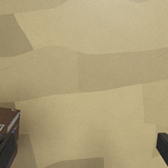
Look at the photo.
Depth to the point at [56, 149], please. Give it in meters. 0.257
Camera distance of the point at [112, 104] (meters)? 0.240
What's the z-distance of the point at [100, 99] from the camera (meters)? 0.237
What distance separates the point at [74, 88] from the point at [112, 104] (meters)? 0.051
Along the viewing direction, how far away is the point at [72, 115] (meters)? 0.243
